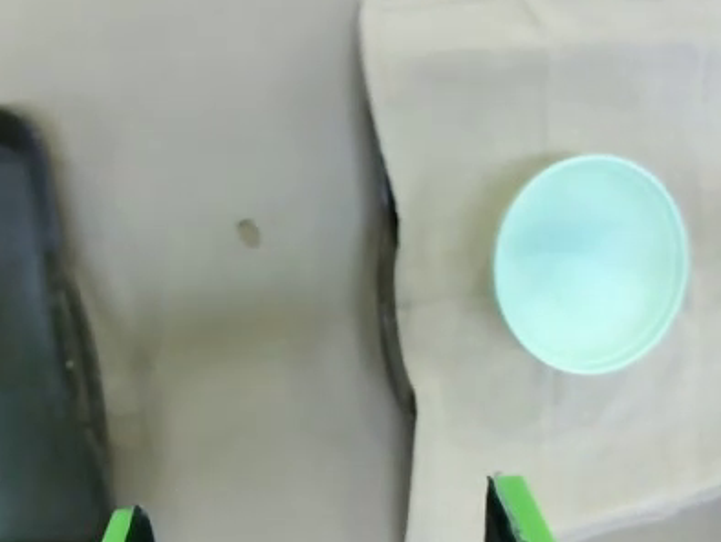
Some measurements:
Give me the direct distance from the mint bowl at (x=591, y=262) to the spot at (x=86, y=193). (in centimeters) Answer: 28 centimeters
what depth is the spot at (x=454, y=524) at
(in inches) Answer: 15 inches
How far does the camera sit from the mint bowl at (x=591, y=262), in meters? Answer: 0.37 meters
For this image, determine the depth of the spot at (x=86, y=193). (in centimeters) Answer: 33 centimeters
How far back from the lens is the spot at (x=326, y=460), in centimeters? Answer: 38 centimeters
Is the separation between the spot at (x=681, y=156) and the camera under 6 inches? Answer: no
